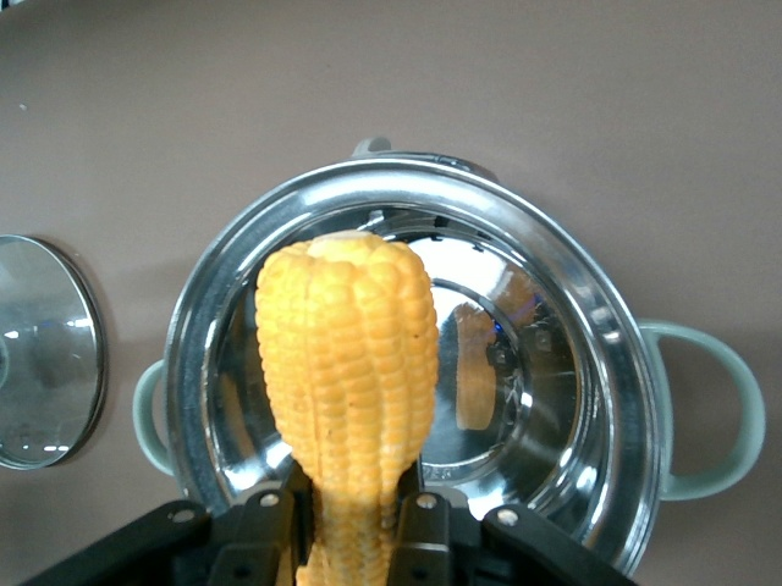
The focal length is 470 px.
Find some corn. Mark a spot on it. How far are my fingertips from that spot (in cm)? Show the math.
Where the fingertips would meet: pixel (363, 466), depth ≈ 16.4 cm
Corn: pixel (343, 298), depth ≈ 11.2 cm
Forward = object depth - fingertip depth = 11.2 - 16.4 = -5.2 cm
Right of the fingertips ≈ -0.1 cm
Down from the fingertips ≈ -5.9 cm
Total distance = sqrt(forward^2 + right^2 + down^2) = sqrt((-5.2)^2 + (-0.1)^2 + (-5.9)^2) = 7.9 cm
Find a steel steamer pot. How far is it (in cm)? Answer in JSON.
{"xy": [599, 460], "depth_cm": 19.3}
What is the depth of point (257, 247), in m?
0.232
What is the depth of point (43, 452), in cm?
46.3
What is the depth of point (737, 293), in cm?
27.8
